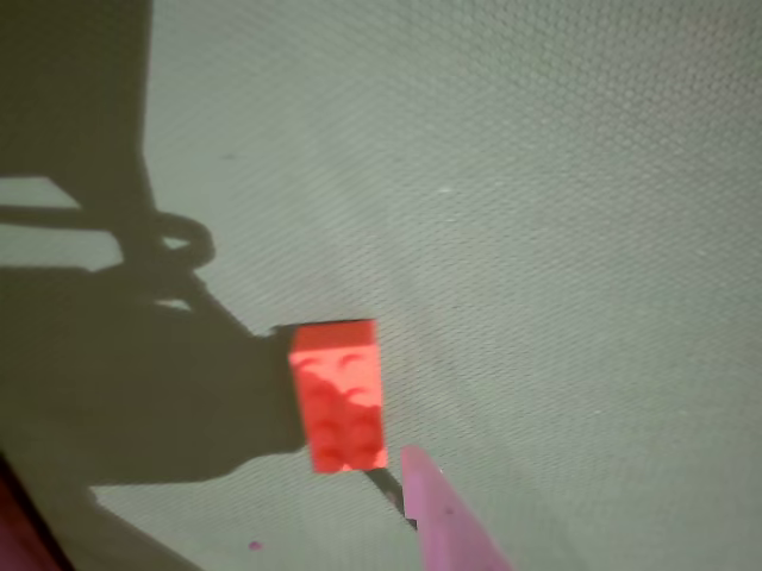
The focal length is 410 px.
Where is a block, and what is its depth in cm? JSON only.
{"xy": [335, 359], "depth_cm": 7.6}
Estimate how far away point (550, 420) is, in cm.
9.6
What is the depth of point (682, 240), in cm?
7.7
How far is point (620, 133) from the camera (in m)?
0.069
